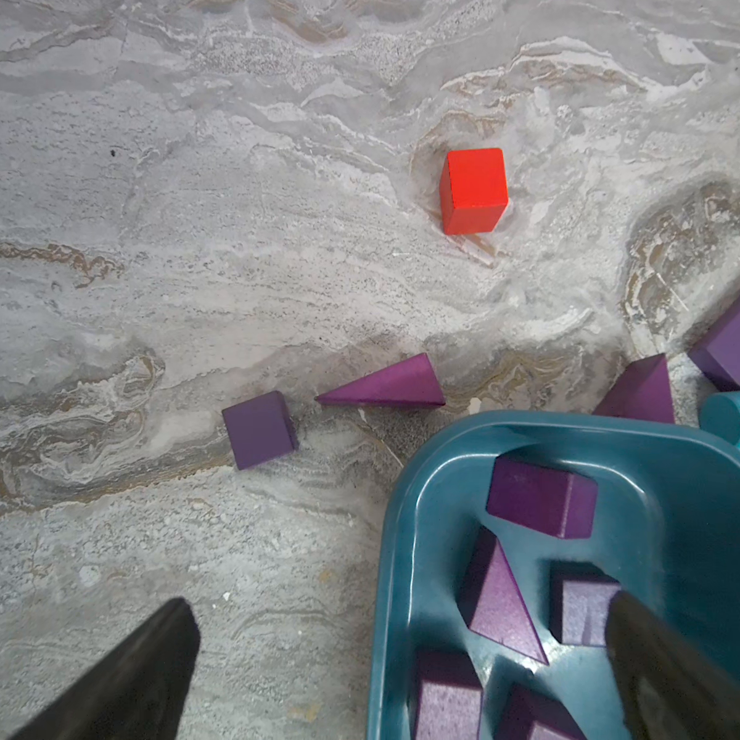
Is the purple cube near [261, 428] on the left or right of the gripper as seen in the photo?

Aligning the TCP with the purple cube near [261, 428] requires a shift to the left.

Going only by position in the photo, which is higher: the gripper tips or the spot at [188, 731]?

The gripper tips are higher in the photo.

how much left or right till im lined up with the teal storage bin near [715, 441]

To line the gripper up with the teal storage bin near [715, 441], it needs to move 12.6 cm to the right.

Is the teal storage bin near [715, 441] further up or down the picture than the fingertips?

The teal storage bin near [715, 441] is further up in the picture.

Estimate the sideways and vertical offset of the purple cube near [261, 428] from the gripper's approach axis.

To center the purple cube near [261, 428] on the tool axis, the gripper moves 6.9 cm to the left and 2.6 cm down.

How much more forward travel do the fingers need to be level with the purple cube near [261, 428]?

For the fingertips to be even with the purple cube near [261, 428], the arm must advance 11.1 cm.

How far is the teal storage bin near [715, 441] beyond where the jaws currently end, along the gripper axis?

In the gripper's forward direction, the gap from the tips to the teal storage bin near [715, 441] measures 7.5 cm.

